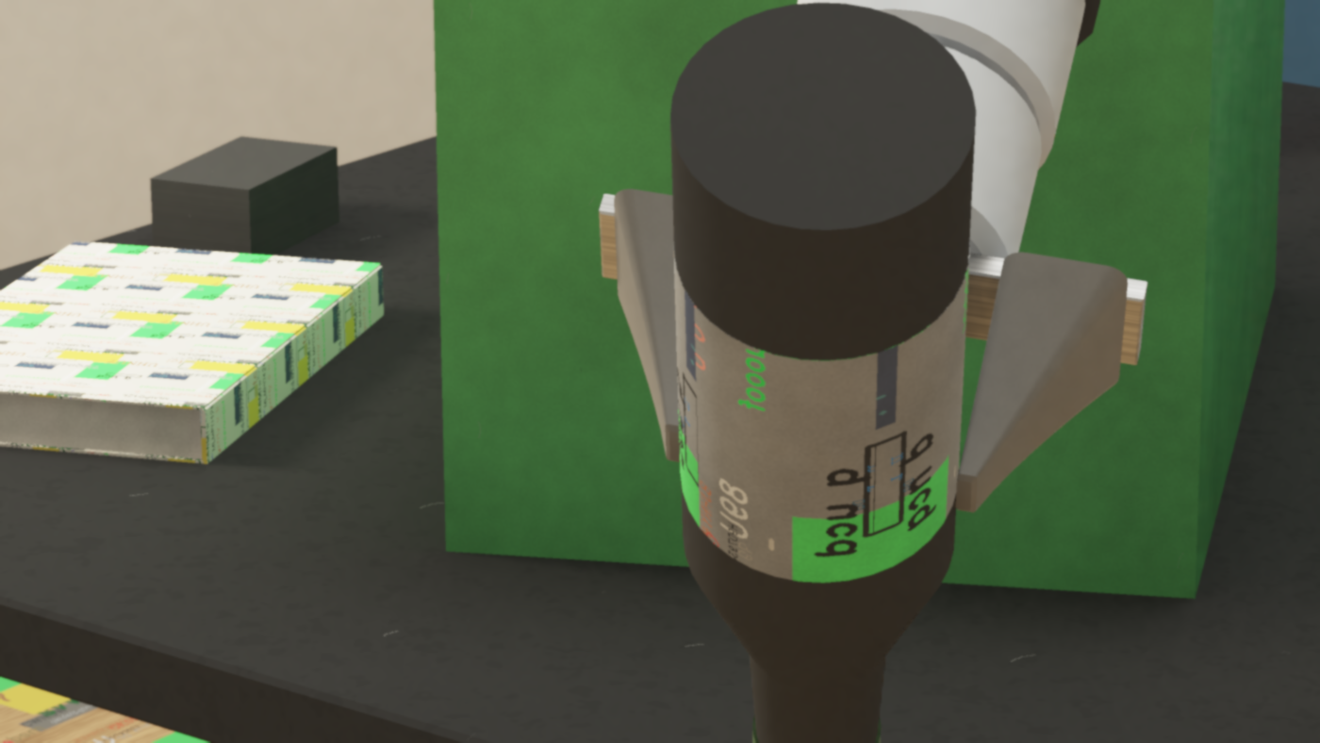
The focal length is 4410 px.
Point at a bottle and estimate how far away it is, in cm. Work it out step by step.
Position in the image: (820, 345)
Edges: (677, 372), (963, 372)
Size in the image = 963 - 677 = 286 px
Physical size ~ 5.9 cm
Depth = focal length * physical size / size in the image = 4410 * 5.9 / 286 = 91.0 cm
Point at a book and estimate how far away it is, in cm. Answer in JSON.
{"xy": [168, 345], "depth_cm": 169.7}
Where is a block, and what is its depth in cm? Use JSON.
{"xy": [247, 197], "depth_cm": 187.0}
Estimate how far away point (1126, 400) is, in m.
1.470
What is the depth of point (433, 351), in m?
1.762
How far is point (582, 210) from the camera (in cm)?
148.9
